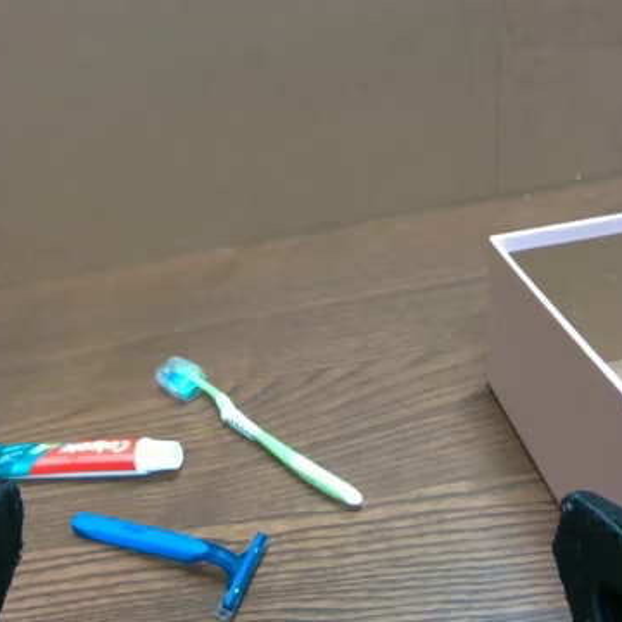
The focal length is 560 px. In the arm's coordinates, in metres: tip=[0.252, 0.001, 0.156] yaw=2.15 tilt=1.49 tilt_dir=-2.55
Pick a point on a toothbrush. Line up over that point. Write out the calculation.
Toothbrush: at (178, 377)
Spot straight below the gripper: below the image
Gap right in the image ≈ -0.104 m
Gap up in the image ≈ 0.261 m
Image right, in the arm's axes = (cos(yaw), sin(yaw)) = (cos(2.15), sin(2.15)) = (-0.547, 0.837)
Image up, in the arm's axes = (-sin(yaw), cos(yaw)) = (-0.837, -0.547)
Move = gap right × image right + gap up × image up = -0.104 × (-0.547, 0.837) + 0.261 × (-0.837, -0.547) = (-0.162, -0.230) m
Goal = tip + move = (0.252, 0.001) + (-0.162, -0.230) = (0.090, -0.229) m
Length of the move = √((-0.162)² + (-0.230)²) = 0.281 m
Lined up before moving (within 0.02 m)? 0.281 ≥ 0.02, so no
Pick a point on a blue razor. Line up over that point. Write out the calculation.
Blue razor: at (152, 541)
Spot straight below the gripper: below the image
Gap right in the image ≈ -0.094 m
Gap up in the image ≈ 0.119 m
Image right, in the arm's axes = (cos(yaw), sin(yaw)) = (cos(2.15), sin(2.15)) = (-0.547, 0.837)
Image up, in the arm's axes = (-sin(yaw), cos(yaw)) = (-0.837, -0.547)
Move = gap right × image right + gap up × image up = -0.094 × (-0.547, 0.837) + 0.119 × (-0.837, -0.547) = (-0.048, -0.144) m
Goal = tip + move = (0.252, 0.001) + (-0.048, -0.144) = (0.204, -0.143) m
Length of the move = √((-0.048)² + (-0.144)²) = 0.152 m
Lined up before moving (within 0.02 m)? 0.152 ≥ 0.02, so no
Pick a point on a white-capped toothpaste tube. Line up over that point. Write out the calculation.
White-capped toothpaste tube: at (109, 456)
Spot straight below the gripper: below the image
Gap right in the image ≈ -0.133 m
Gap up in the image ≈ 0.182 m
Image right, in the arm's axes = (cos(yaw), sin(yaw)) = (cos(2.15), sin(2.15)) = (-0.547, 0.837)
Image up, in the arm's axes = (-sin(yaw), cos(yaw)) = (-0.837, -0.547)
Move = gap right × image right + gap up × image up = -0.133 × (-0.547, 0.837) + 0.182 × (-0.837, -0.547) = (-0.080, -0.211) m
Goal = tip + move = (0.252, 0.001) + (-0.080, -0.211) = (0.172, -0.210) m
Length of the move = √((-0.080)² + (-0.211)²) = 0.226 m
Lined up before moving (within 0.02 m)? 0.226 ≥ 0.02, so no
